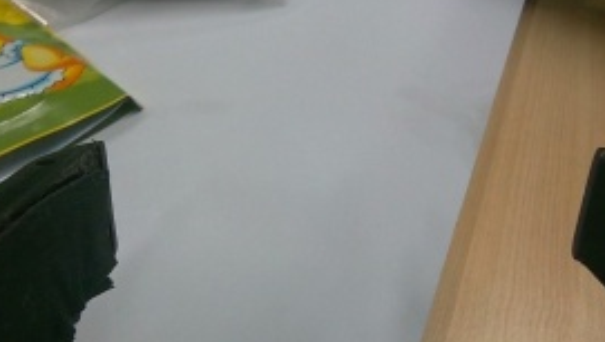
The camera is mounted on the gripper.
Ranking the spot at pixel <77, 291> and the spot at pixel <231, 262> by distance from the camera, which comes out farther? Answer: The spot at pixel <231, 262>
Check whether the spot at pixel <304, 108> lies at a greater depth than the spot at pixel <92, 209>. Answer: Yep
How far off is the spot at pixel <92, 209> from the spot at pixel <304, 108> in inches? Answer: 6.6 in
